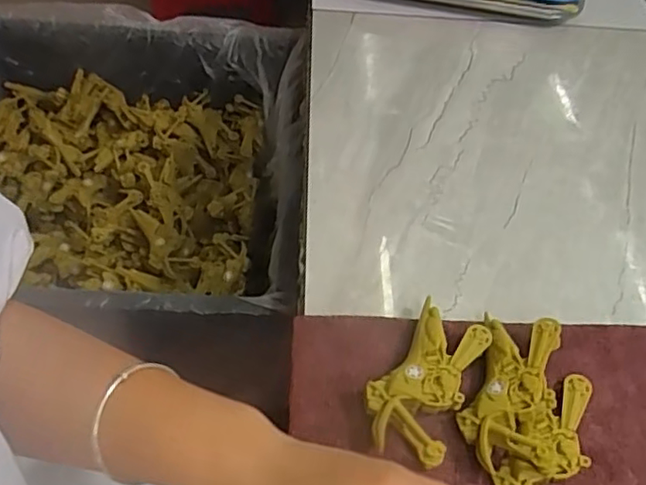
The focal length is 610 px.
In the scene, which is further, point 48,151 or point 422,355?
point 48,151

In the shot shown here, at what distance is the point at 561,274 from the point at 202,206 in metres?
0.490

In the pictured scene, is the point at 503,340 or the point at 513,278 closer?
the point at 503,340

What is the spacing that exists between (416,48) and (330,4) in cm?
11.5

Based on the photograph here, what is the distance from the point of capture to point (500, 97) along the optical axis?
578 mm

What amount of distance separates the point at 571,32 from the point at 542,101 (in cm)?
14.3

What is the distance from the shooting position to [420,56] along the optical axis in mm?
615

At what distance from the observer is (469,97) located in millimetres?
573

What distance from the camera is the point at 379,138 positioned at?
534 millimetres

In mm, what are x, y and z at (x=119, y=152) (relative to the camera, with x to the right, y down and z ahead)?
(-258, -114, 781)

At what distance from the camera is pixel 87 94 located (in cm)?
81.6

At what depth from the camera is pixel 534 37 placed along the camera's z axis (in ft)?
2.129

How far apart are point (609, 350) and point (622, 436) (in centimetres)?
5.8

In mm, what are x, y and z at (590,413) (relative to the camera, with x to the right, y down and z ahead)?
(162, 103, 371)

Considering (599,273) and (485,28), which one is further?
(485,28)

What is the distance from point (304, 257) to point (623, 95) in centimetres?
36.6

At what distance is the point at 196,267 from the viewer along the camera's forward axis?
2.343 feet

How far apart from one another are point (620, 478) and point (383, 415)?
138mm

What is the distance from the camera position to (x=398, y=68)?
0.596 metres

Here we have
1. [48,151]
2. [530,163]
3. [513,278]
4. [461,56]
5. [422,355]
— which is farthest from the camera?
[48,151]

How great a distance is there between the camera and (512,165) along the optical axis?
51.8cm

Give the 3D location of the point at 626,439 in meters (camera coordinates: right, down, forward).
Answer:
(0.179, 0.116, 0.363)

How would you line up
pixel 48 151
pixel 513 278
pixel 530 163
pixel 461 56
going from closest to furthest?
pixel 513 278
pixel 530 163
pixel 461 56
pixel 48 151
